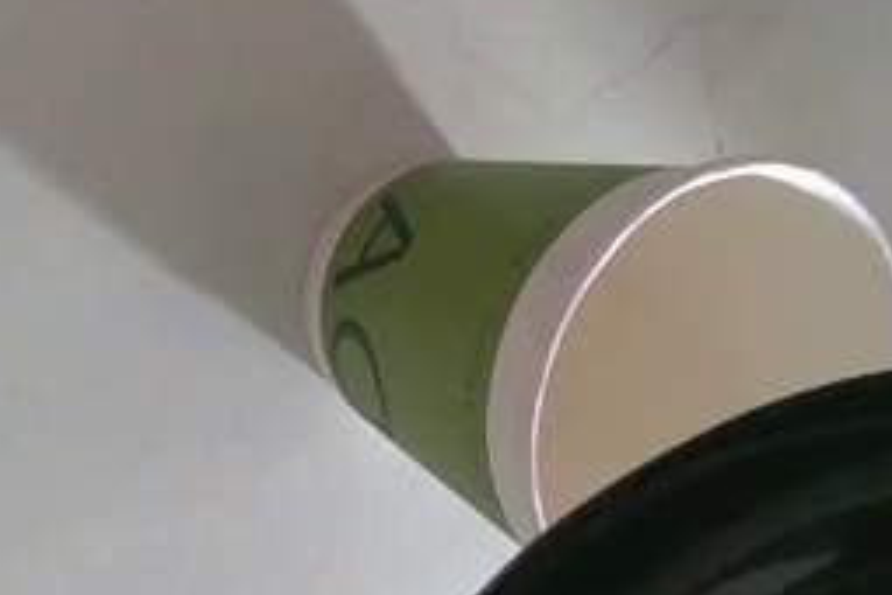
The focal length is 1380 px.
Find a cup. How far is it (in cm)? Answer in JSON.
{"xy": [540, 323], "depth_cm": 22.4}
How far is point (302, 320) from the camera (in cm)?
32.1
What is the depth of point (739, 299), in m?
0.255
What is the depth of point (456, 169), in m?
0.294
